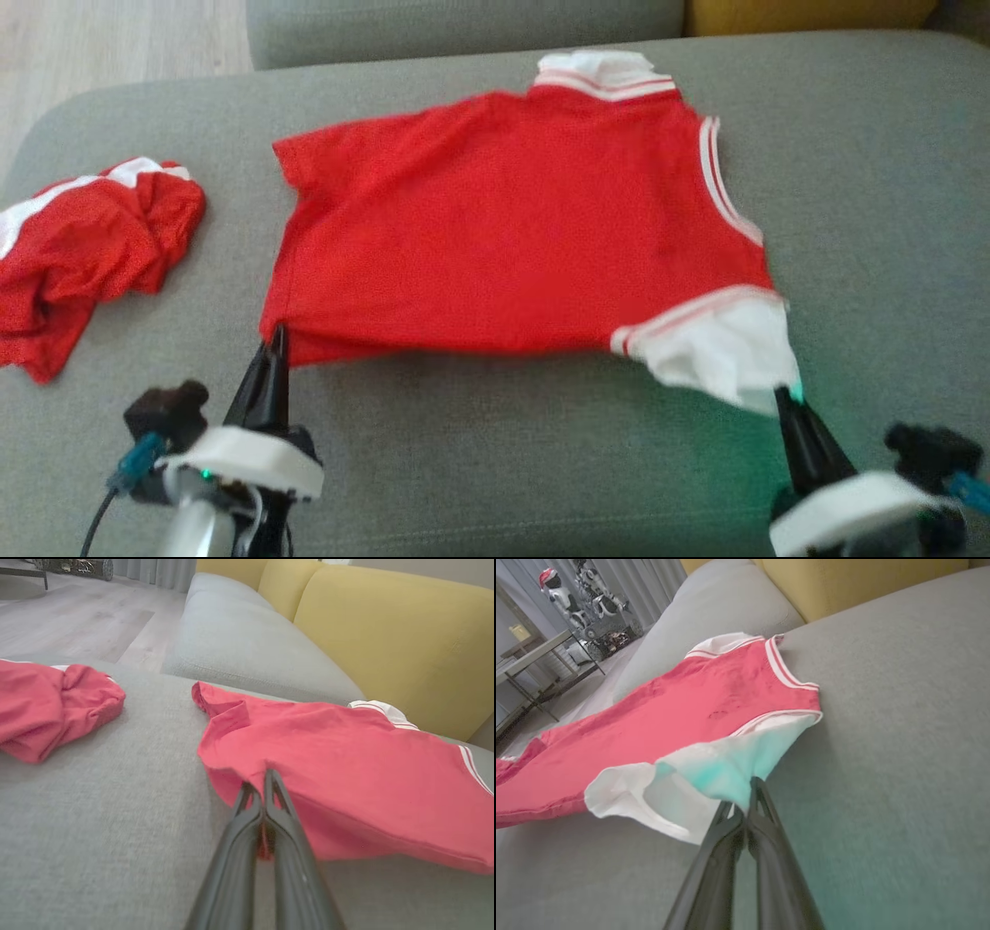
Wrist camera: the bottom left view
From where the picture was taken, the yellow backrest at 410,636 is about 65.2 centimeters away.
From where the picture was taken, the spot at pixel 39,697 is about 20.9 centimeters away.
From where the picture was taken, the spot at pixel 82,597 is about 193.2 centimeters away.
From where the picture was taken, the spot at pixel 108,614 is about 178.6 centimeters away.
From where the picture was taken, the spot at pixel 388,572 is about 85.8 centimeters away.
